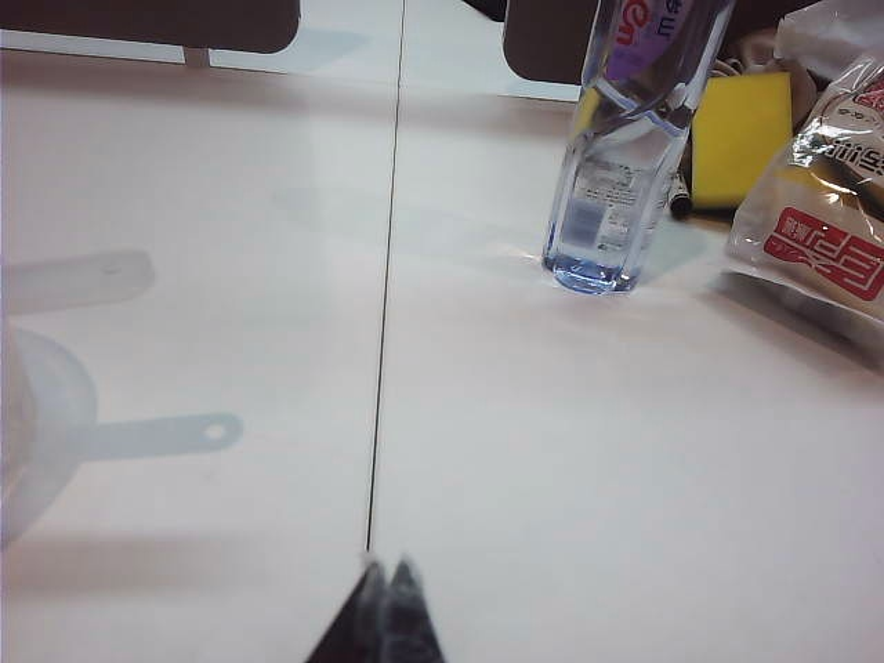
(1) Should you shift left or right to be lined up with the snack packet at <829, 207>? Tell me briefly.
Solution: Right, judging by the image.
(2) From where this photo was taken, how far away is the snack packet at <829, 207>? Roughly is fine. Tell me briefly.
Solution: Depth: 345 millimeters.
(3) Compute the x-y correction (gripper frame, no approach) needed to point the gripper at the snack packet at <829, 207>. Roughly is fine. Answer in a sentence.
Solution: Shift 211 millimeters right and 42 millimeters down.
